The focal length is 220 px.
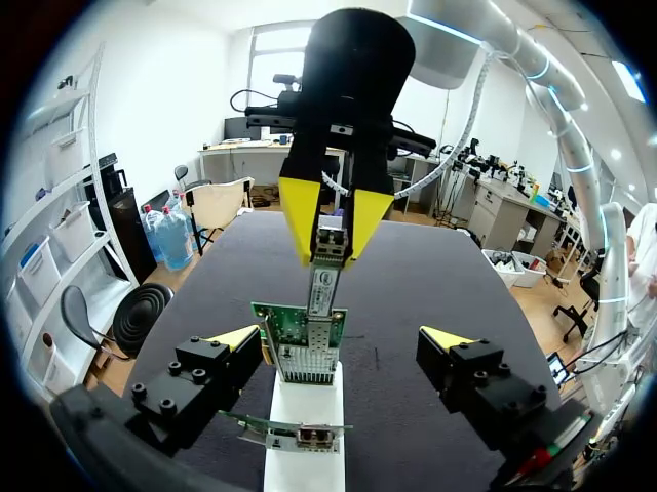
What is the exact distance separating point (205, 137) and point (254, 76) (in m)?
1.151

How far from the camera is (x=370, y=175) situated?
0.140 m

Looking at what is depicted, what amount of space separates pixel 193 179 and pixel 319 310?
9.328 ft

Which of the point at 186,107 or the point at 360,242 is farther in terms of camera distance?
the point at 186,107

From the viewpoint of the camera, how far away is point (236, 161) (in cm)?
267.0

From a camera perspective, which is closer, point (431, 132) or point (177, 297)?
point (177, 297)

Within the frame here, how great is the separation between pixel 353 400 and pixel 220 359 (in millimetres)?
201

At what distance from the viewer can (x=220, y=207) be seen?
3.915ft

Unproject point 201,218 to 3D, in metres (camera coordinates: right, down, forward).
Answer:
(-0.884, -0.206, 1.184)

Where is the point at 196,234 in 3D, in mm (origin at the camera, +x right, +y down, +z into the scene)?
(-912, -106, 1169)

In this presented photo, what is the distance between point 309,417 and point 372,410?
7.2cm

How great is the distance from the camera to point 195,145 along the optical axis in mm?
1998

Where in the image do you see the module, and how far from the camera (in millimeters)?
(325, 262), 120 millimeters

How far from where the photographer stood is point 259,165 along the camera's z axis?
272.2 cm

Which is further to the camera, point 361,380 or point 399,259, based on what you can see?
point 399,259

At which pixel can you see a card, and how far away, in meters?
(301, 335), 0.153 meters

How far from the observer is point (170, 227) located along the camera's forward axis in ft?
4.092

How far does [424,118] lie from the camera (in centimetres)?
229.6

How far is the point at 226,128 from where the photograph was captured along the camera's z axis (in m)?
2.414
